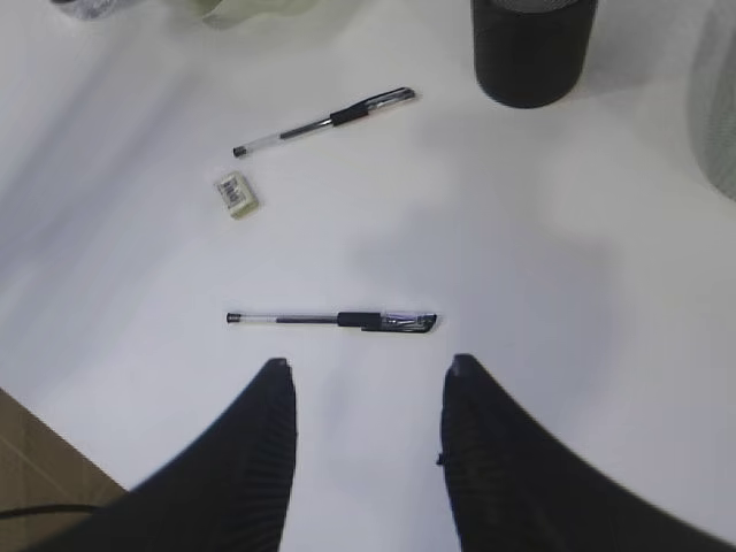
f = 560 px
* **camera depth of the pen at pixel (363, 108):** 440 mm
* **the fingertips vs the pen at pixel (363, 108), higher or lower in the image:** lower
